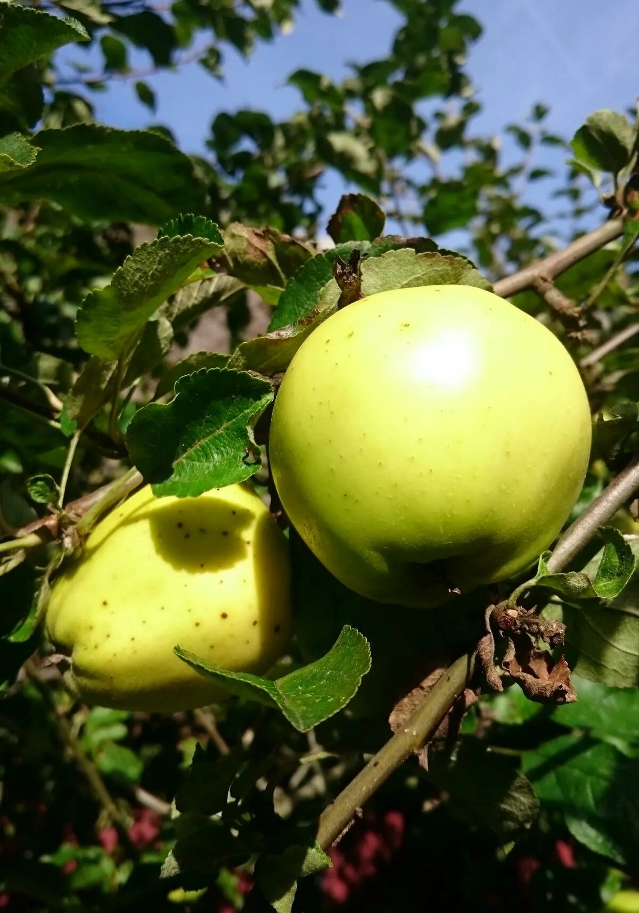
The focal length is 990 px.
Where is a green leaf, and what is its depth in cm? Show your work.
Position in the image: (302, 683)
Opposite edges: (180, 657), (368, 670)
Size in the image = sqrt((368 - 180)^2 + (670 - 657)^2) = 188 px
Real size: about 4.2 cm
Depth = focal length * real size / size in the image = 990 * 4.2 / 188 = 22.1 cm
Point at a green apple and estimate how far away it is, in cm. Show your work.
Position in the image: (428, 441)
Opposite edges: (310, 545), (554, 337)
Size in the image = sqrt((554 - 310)^2 + (545 - 337)^2) = 321 px
Real size: about 7.5 cm
Depth = focal length * real size / size in the image = 990 * 7.5 / 321 = 23.1 cm
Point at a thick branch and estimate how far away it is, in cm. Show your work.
Position in the image: (395, 750)
Opposite edges: (317, 840), (474, 659)
Size in the image = sqrt((474 - 317)^2 + (840 - 659)^2) = 240 px
Real size: about 5.9 cm
Depth = focal length * real size / size in the image = 990 * 5.9 / 240 = 24.3 cm
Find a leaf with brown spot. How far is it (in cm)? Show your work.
Position in the image: (262, 258)
Opposite edges: (224, 244), (295, 270)
Size in the image = sqrt((295 - 224)^2 + (270 - 244)^2) = 76 px
Real size: about 2.4 cm
Depth = focal length * real size / size in the image = 990 * 2.4 / 76 = 31.3 cm
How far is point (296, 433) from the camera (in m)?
0.24
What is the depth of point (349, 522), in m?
0.23
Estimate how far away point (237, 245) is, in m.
0.31
